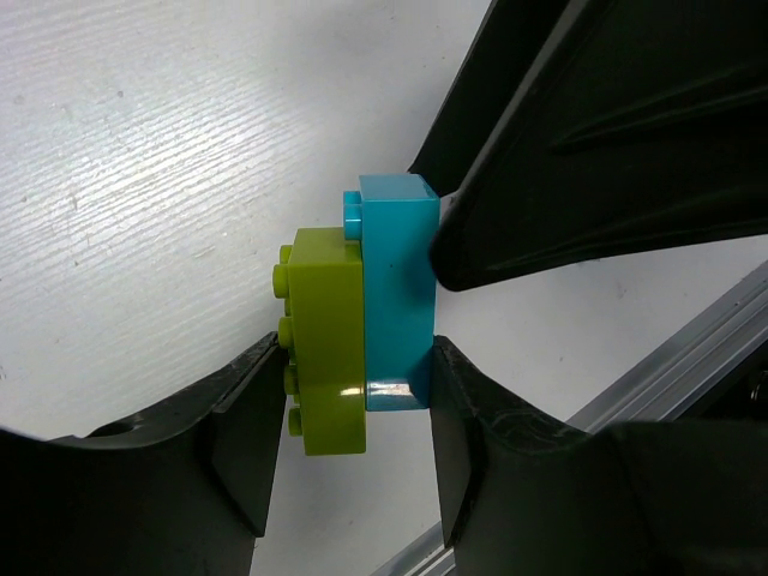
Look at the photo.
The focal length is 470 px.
Q: Please say whether the lime green lego at column 318, row 273 is narrow enough for gripper fingers that open to 0.9 cm.
A: No.
Q: In the camera's frame, what displacement brings the lime green lego at column 318, row 273 to where the cyan lego at column 393, row 215 is? Give left/right, up/down and forward/back.
A: 1.9 cm to the right; 1.4 cm up; 0.4 cm back.
